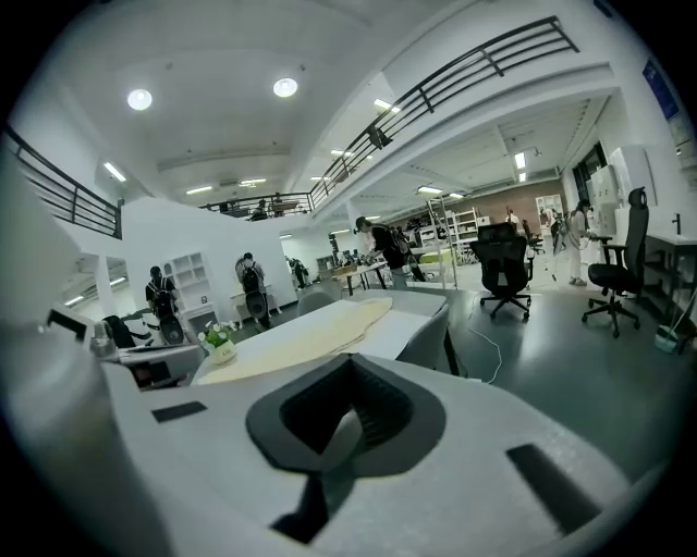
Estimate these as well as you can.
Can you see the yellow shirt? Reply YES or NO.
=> NO
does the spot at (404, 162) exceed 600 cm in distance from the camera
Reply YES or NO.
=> NO
